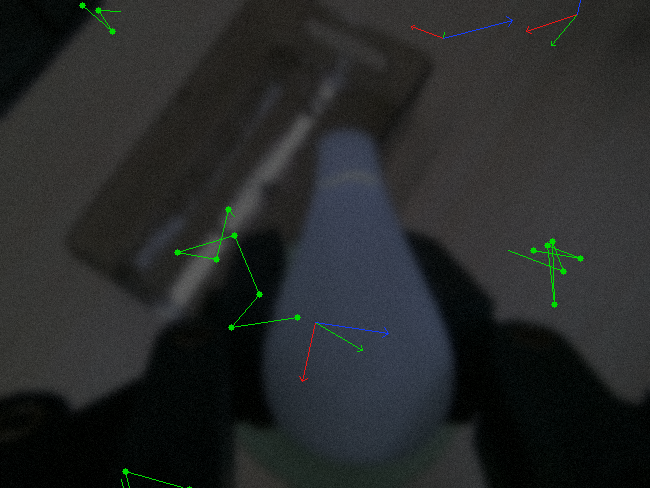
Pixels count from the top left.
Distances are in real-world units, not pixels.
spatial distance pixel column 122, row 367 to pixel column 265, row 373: 0.326 metres
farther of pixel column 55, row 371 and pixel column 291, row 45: Pixel column 291, row 45
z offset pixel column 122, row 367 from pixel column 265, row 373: 0.275 metres
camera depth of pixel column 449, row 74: 0.412 metres
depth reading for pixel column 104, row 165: 0.401 metres
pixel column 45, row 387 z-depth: 0.353 metres
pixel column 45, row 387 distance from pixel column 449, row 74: 0.448 metres
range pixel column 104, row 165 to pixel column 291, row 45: 0.209 metres
